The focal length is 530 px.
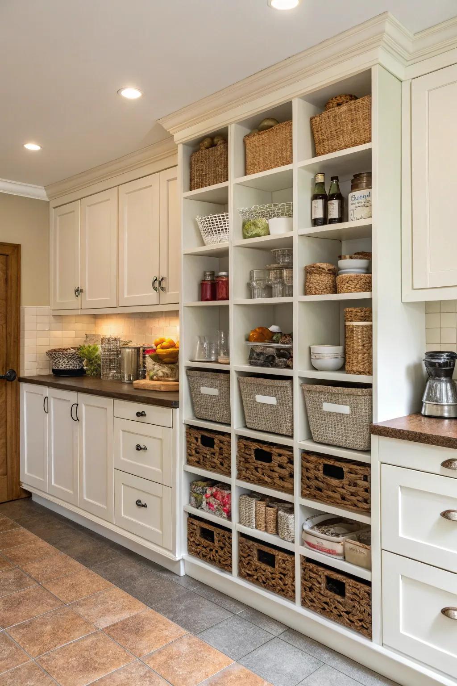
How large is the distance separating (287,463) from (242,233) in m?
1.14

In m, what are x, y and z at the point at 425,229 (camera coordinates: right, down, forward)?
(0.80, -0.46, 2.14)

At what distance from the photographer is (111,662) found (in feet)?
7.14

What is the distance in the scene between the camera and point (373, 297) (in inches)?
81.4

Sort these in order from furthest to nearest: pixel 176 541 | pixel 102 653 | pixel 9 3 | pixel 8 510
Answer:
1. pixel 8 510
2. pixel 176 541
3. pixel 102 653
4. pixel 9 3

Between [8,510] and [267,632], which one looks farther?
[8,510]

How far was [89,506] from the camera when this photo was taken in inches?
137

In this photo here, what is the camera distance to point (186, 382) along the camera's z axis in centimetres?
288

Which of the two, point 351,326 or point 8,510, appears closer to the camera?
point 351,326

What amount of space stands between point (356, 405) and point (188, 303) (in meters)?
1.15

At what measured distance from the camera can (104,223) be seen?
12.7ft

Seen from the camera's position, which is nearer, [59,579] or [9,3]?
[9,3]

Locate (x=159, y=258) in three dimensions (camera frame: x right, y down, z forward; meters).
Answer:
(-0.44, -0.54, 3.41)

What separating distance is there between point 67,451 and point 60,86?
233cm

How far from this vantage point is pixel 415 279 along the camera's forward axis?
2182mm

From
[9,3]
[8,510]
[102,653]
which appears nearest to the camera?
[9,3]

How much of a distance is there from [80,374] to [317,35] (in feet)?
9.91

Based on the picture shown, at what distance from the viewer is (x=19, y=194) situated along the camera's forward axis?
423cm

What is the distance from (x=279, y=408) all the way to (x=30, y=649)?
58.6 inches

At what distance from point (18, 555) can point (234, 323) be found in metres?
1.97

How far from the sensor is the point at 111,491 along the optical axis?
3.30 meters

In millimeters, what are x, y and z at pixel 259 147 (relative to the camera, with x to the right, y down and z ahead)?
(149, -929, 2520)

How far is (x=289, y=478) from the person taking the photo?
2387mm
